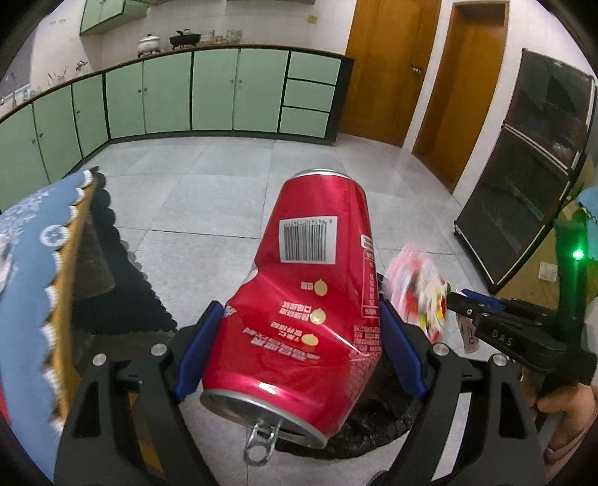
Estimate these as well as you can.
Prompt: Checking: how far is the surface at (181,197) from my camera right now in cm? Don't use digits.
Response: one hundred one centimetres

Prompt: Give me the depth of the surface at (407,93). In cm, please. Don't use digits.
Response: one hundred eighty-four centimetres

Prompt: Depth reading at the surface at (392,191) in cm? Don't use digits.
Response: one hundred thirty-eight centimetres

Prompt: Can you tell how far the surface at (299,345) is from the camera in cm? Don't use digits.
Response: nine centimetres

Prompt: Pick the nearer of the surface at (184,271) and the surface at (272,398).
Response: the surface at (272,398)

